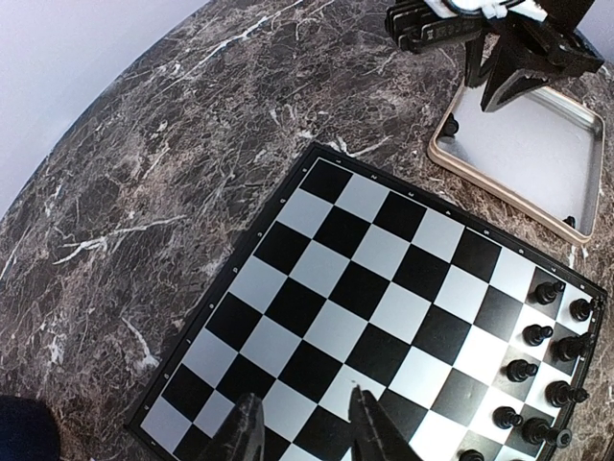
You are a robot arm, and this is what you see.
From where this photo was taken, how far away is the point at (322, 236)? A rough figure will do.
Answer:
24cm
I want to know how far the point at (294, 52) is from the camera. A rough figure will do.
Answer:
35cm
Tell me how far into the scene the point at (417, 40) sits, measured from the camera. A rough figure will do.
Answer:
15cm
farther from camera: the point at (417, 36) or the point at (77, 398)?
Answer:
The point at (77, 398)
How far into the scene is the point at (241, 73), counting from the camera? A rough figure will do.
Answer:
35cm
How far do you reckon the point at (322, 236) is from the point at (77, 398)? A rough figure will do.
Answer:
26cm
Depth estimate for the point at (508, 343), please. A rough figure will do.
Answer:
18cm
